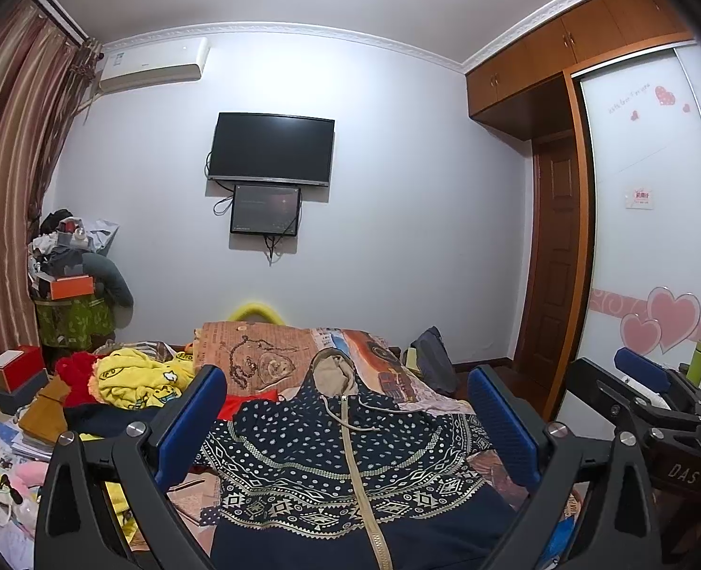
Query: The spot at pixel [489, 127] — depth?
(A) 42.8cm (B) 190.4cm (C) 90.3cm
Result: B
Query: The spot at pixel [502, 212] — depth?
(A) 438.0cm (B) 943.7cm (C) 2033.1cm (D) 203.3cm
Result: D
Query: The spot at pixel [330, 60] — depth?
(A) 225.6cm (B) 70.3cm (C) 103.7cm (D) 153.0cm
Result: D
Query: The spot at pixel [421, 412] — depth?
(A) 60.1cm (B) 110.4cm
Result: A
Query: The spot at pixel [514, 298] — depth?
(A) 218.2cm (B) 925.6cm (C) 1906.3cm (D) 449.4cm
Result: A
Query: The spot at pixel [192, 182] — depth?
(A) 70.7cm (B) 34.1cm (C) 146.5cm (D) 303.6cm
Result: C
